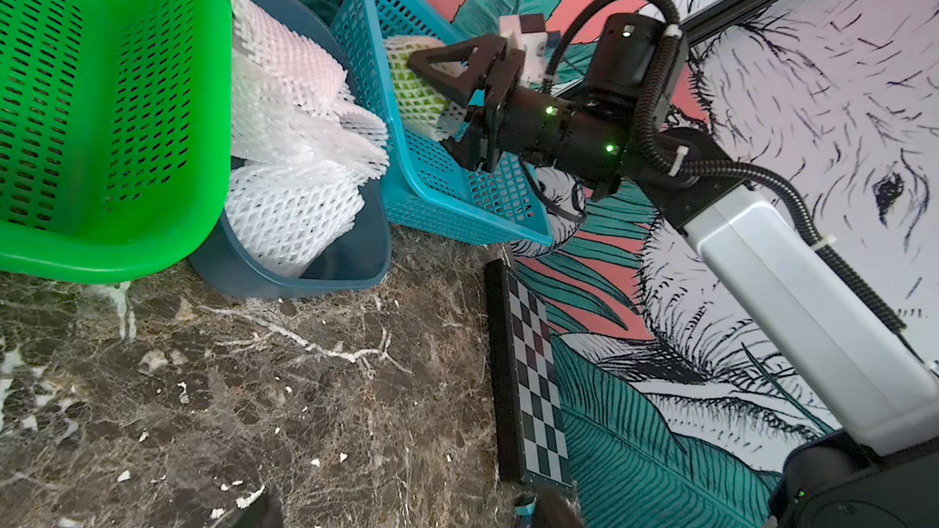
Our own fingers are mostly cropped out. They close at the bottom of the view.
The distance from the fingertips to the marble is 21.8 centimetres.
